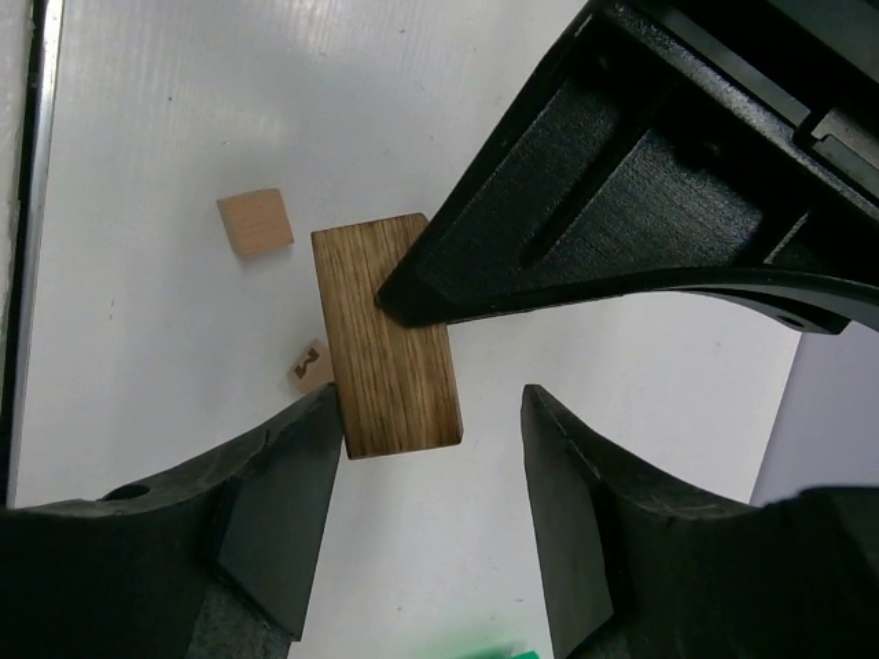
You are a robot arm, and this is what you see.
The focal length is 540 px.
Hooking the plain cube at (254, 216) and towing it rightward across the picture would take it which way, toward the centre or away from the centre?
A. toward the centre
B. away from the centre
A. toward the centre
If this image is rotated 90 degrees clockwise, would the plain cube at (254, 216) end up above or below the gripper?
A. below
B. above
B. above
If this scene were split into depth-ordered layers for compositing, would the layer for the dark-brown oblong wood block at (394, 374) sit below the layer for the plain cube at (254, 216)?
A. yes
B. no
B. no
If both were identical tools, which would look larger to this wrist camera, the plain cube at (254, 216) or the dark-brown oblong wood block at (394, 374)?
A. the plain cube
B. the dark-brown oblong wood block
B. the dark-brown oblong wood block
